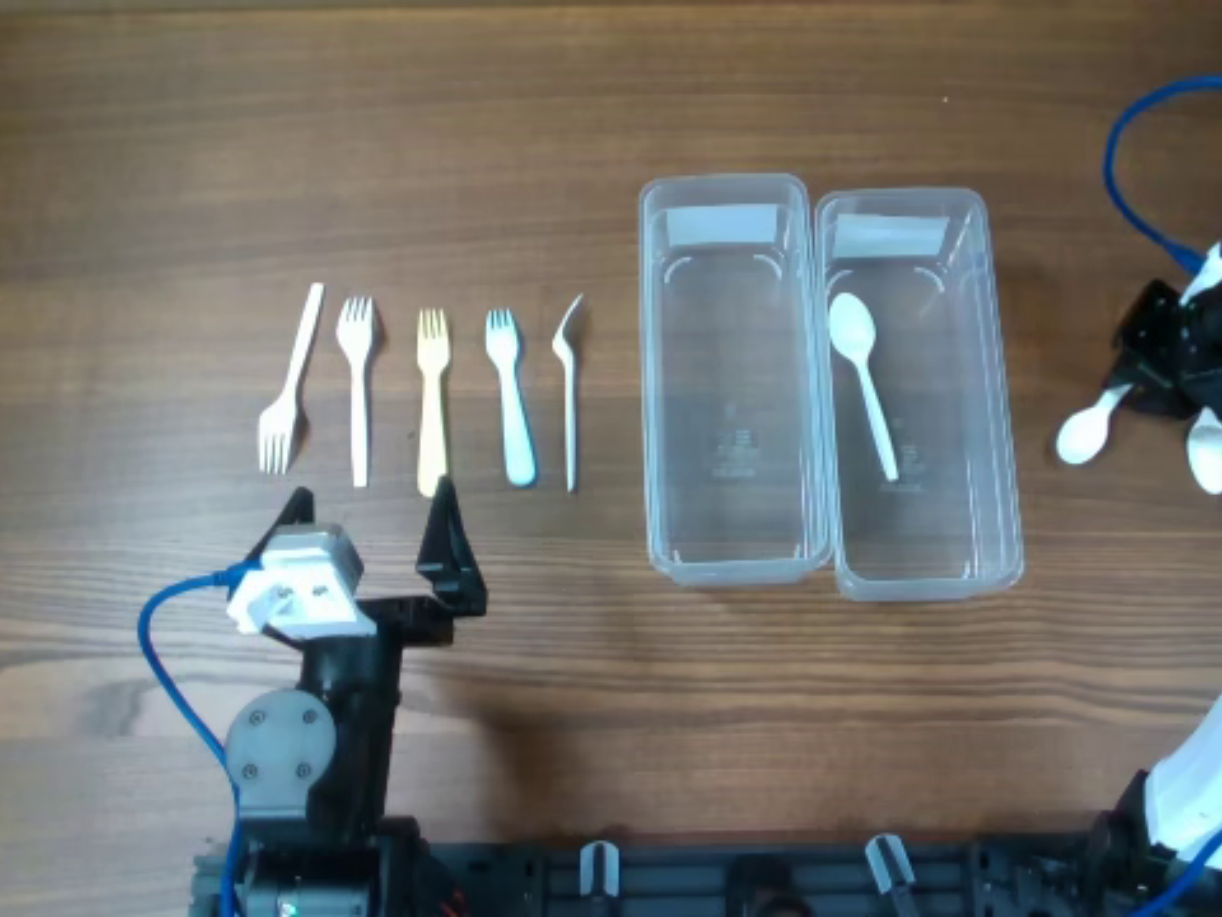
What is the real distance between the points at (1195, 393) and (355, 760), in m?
0.625
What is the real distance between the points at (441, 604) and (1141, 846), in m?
0.447
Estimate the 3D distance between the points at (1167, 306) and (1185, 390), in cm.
6.6
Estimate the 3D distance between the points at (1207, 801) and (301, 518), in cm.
57.3
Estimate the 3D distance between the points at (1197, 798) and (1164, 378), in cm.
32.8
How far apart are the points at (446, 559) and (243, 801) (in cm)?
17.3
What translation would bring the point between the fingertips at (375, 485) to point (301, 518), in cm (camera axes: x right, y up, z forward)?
-4.9, -2.2, 0.4
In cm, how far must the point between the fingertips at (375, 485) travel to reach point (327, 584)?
8.4
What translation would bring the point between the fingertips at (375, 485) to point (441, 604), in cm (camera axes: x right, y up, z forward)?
4.9, -7.4, -2.6
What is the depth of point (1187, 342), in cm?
82.2
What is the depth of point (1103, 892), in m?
0.730
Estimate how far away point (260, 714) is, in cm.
59.4
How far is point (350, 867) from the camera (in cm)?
63.3
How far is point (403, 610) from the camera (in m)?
0.677
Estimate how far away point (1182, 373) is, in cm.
84.3
